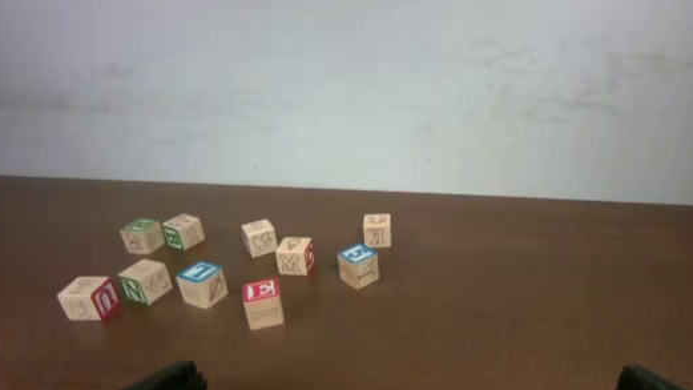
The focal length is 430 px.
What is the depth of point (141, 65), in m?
0.62
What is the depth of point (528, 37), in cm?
52.4
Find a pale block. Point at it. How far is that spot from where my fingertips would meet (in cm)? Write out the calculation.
Where the fingertips would meet: at (405, 384), depth ≈ 9.5 cm
Pale block: at (201, 281), depth ≈ 39.6 cm
Forward = object depth − fingertip depth = 39.6 − 9.5 = 30.1 cm
Right of the fingertips ≈ -18.8 cm
Down from the fingertips ≈ 1.6 cm
Distance = √(forward² + right² + down²) = √(30.1² + (-18.8)² + 1.6²) = 35.5 cm
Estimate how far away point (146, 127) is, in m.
0.66
